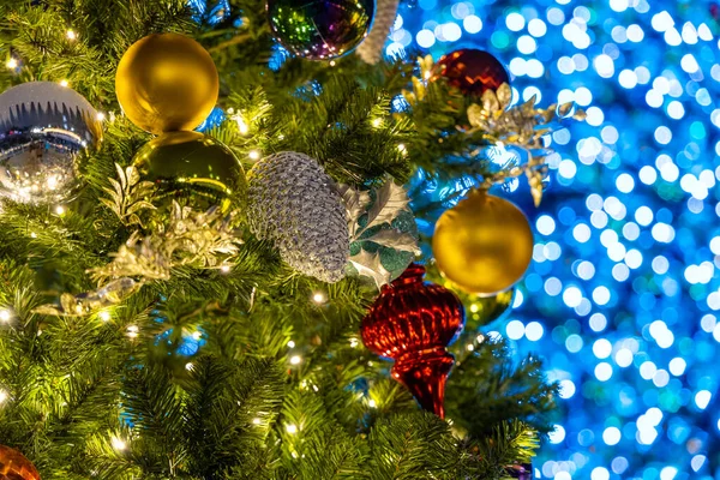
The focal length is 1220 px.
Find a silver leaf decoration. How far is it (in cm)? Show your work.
Position in the image: (395, 240)
Endpoints: (363, 239), (417, 245)
Span in pixels = √((417 - 363)² + (245 - 239)²) = 54 px
Actual span ≈ 5.8 cm
Depth = focal length × actual span / span in pixels = 1220 × 5.8 / 54 = 131.0 cm
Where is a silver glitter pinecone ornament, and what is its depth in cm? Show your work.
Position in the image: (299, 214)
Endpoints: (265, 157), (339, 280)
Span in pixels = √((339 - 265)² + (280 - 157)²) = 144 px
Actual span ≈ 14.0 cm
Depth = focal length × actual span / span in pixels = 1220 × 14.0 / 144 = 118.6 cm
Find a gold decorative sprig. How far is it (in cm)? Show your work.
Position in the image: (175, 246)
Endpoints: (91, 273), (233, 228)
Span in pixels = √((233 - 91)² + (273 - 228)²) = 149 px
Actual span ≈ 13.3 cm
Depth = focal length × actual span / span in pixels = 1220 × 13.3 / 149 = 108.9 cm
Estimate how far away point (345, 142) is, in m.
1.326
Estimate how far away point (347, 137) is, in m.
1.328
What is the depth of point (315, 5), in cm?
127.4
